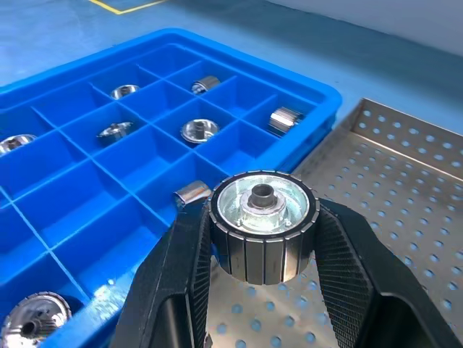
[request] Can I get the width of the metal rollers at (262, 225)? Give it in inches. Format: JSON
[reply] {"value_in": 1.2}
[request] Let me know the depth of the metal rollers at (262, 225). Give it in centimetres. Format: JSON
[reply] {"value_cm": 8.3}
